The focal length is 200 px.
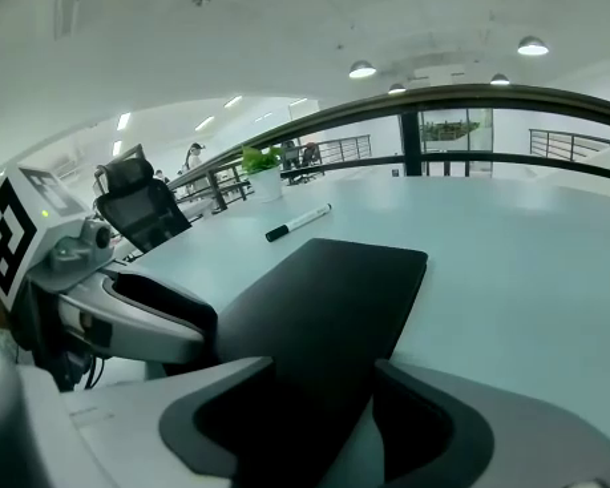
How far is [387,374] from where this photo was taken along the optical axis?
0.217ft

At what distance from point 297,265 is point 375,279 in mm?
90

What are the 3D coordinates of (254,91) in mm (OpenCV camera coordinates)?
(-1011, -2940, 3412)

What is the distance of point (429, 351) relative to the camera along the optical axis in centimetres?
10.5

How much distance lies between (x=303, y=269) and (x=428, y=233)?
17.1 cm

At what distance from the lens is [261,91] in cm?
351.4

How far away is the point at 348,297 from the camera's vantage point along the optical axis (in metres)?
0.16

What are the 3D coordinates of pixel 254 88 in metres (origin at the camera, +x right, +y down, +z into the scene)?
(-1.005, -2.969, 3.368)

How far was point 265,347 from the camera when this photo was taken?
13.0cm

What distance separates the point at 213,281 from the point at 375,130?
25.243ft

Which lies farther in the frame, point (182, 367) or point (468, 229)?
point (468, 229)

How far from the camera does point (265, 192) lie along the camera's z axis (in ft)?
2.11

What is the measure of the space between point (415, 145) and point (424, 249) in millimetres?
629

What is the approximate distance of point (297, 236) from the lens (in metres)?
0.34

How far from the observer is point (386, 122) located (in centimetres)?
606.0

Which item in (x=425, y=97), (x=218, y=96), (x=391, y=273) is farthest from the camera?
(x=218, y=96)

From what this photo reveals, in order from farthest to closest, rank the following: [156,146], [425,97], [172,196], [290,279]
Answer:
[156,146]
[172,196]
[425,97]
[290,279]

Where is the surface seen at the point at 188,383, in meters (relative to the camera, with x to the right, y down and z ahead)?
(-0.043, 0.048, 0.057)

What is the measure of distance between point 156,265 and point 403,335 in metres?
0.53

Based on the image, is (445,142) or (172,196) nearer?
(172,196)

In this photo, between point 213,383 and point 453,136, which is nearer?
point 213,383

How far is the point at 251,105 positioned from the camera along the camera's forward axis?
5780mm

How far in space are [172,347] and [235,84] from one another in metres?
4.31
